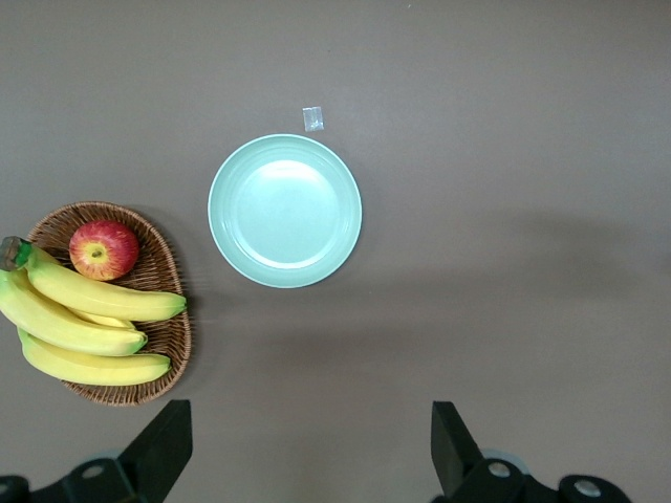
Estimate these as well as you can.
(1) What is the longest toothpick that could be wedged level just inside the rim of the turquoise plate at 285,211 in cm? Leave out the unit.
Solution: 18.6
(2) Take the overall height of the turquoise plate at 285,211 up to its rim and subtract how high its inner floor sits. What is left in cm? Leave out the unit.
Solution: 1.7
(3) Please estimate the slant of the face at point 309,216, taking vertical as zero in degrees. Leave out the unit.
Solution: 89
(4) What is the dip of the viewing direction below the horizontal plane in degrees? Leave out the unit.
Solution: 82
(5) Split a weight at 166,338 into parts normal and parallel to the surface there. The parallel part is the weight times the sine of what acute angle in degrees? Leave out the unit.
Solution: 14
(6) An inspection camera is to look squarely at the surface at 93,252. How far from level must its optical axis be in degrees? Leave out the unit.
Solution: 77
